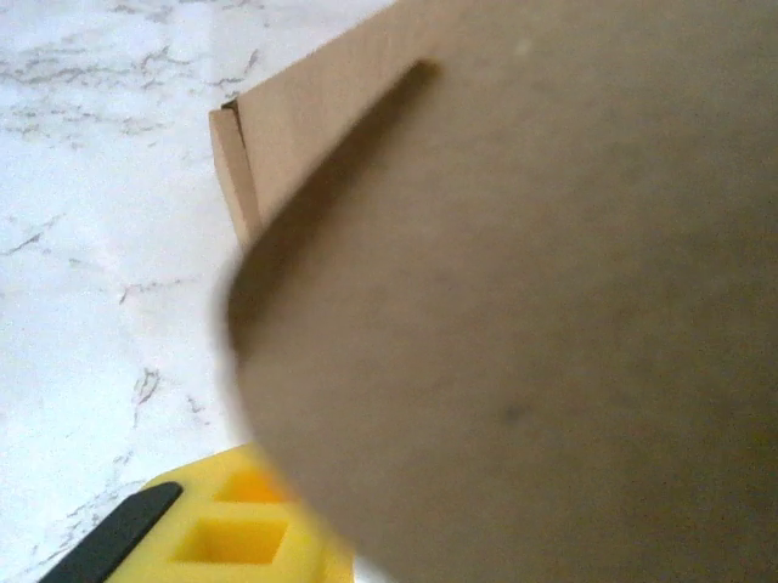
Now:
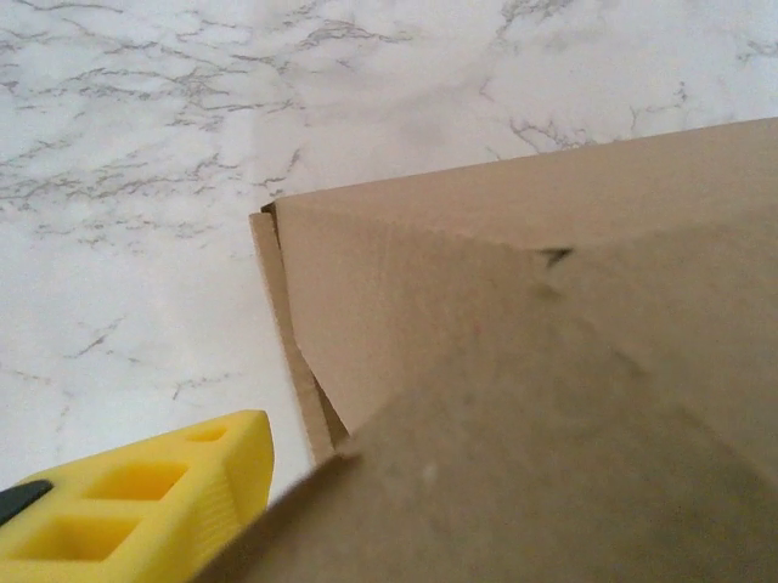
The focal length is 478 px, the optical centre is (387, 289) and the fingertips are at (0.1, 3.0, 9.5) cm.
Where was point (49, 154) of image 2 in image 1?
out of view
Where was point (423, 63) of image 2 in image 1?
out of view
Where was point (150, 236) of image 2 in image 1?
[90, 130]
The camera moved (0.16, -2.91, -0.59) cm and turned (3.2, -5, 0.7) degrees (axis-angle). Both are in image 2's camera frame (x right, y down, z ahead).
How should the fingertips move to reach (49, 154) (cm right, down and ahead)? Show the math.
Same point in image 1: out of view, so can't triangulate
Estimated depth ≈ 21.0 cm
Right of the camera ≈ -15.1 cm
Down from the camera ≈ -6.0 cm
Offset = (right, down, depth) - fingertips = (-15.1, -6.0, 21.0) - (0.1, 3.0, 9.5) = (-15.2, -9.0, 11.5) cm
Between the fingers? no
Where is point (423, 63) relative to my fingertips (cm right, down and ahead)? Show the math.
Same point in image 1: out of view, so can't triangulate
Estimated depth ≈ 27.3 cm
Right of the camera = (x - centre x) × depth / focal length = (423 - 387) × 27.3 / 478 = 2.1 cm
Down from the camera = (y - centre y) × depth / focal length = (63 - 289) × 27.3 / 478 = -12.9 cm
Offset = (right, down, depth) - fingertips = (2.1, -12.9, 27.3) - (0.1, 3.0, 9.5) = (2.0, -15.9, 17.8) cm
Between the fingers? no
